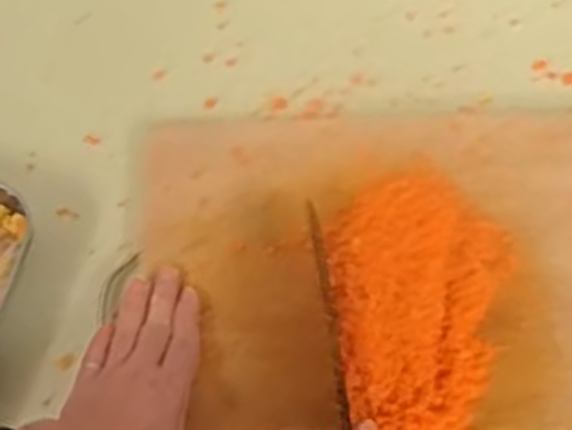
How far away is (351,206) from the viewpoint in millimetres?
629

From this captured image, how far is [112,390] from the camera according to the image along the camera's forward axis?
1.819 ft

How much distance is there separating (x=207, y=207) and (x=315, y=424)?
6.42 inches

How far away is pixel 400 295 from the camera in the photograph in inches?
23.74

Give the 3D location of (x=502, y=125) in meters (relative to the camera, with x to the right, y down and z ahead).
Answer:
(0.152, -0.063, 0.653)

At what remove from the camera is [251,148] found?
0.657 m

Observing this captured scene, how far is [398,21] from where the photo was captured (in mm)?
696

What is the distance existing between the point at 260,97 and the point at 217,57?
0.151 feet

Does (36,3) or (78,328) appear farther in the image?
(36,3)

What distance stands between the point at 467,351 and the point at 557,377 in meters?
0.063

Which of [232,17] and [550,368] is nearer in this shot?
[550,368]

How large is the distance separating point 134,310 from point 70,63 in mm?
206

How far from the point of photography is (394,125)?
2.178 feet

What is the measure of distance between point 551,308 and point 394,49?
0.220 meters

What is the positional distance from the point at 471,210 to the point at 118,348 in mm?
252

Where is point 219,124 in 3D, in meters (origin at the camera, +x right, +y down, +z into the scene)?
(-0.048, -0.065, 0.668)

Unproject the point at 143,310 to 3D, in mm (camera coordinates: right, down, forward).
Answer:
(-93, 62, 603)

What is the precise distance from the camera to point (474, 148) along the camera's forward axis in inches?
25.46

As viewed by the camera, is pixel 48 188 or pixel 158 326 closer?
pixel 158 326

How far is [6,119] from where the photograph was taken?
26.80 inches

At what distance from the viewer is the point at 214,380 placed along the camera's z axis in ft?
1.991
